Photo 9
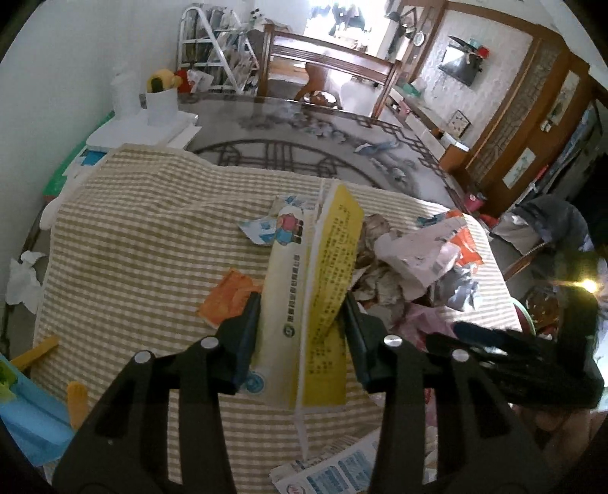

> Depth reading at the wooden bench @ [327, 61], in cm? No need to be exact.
52 centimeters
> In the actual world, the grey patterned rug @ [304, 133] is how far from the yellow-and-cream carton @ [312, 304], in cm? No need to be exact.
44 centimeters
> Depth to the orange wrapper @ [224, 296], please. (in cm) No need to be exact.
19 centimeters
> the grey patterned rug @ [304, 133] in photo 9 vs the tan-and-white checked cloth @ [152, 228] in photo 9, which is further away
The grey patterned rug
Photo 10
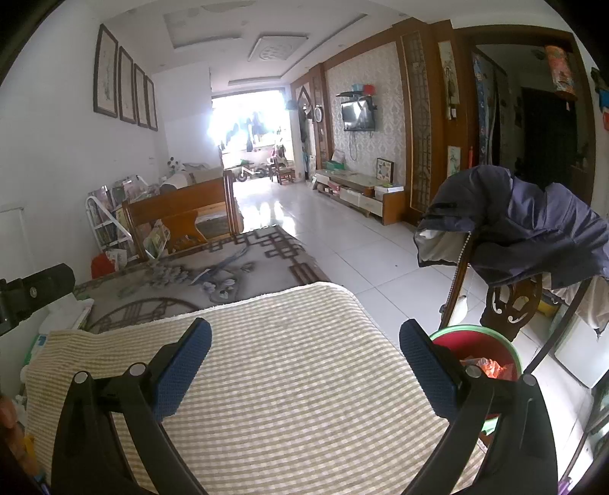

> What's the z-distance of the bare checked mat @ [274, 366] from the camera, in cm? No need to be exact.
31 centimeters
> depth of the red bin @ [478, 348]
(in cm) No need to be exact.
38 centimeters
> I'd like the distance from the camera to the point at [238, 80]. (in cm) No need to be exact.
350 centimeters
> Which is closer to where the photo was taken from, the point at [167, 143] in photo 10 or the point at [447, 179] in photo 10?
The point at [447, 179] in photo 10
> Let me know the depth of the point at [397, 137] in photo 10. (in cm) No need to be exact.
233 centimeters
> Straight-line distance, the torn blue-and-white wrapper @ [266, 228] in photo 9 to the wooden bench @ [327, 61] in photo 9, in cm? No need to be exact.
57 centimeters
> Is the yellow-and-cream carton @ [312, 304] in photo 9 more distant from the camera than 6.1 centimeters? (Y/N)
Y
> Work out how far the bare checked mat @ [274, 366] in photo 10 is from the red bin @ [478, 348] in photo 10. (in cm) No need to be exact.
44 centimeters
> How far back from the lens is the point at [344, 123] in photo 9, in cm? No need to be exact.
54 centimeters
